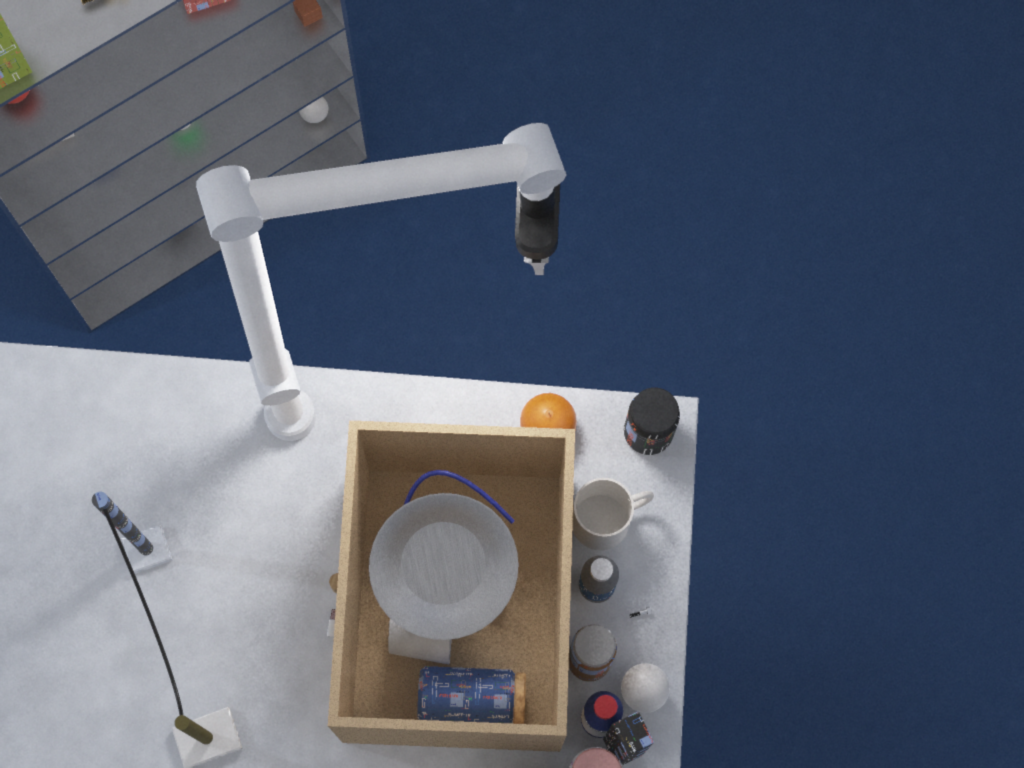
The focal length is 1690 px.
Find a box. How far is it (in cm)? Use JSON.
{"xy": [628, 738], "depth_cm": 215.0}
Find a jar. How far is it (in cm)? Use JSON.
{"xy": [592, 652], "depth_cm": 223.4}
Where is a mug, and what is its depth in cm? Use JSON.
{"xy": [605, 512], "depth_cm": 243.0}
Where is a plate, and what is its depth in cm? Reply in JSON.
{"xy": [443, 566], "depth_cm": 226.1}
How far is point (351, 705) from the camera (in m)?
2.312
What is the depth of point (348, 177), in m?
1.782
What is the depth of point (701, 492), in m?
3.259
